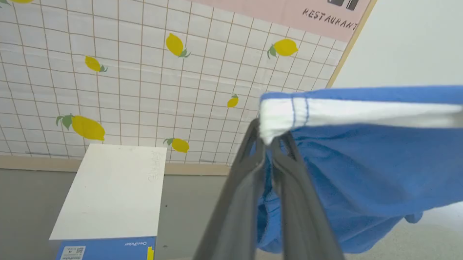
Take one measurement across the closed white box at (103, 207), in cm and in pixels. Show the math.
Real size ≈ 22.2 cm
Endpoints: (63, 204), (159, 213)
Apparent size = √((159 - 63)² + (213 - 204)²) = 96 px
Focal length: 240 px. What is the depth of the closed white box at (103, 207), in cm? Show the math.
Depth = focal length × real size / apparent size = 240 × 22.2 / 96 = 55.5 cm
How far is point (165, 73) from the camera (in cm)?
61.3
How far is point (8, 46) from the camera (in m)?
0.489
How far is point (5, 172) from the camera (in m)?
0.676
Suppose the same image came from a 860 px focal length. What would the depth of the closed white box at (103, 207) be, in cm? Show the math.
Depth = focal length × real size / apparent size = 860 × 22.2 / 96 = 198.9 cm
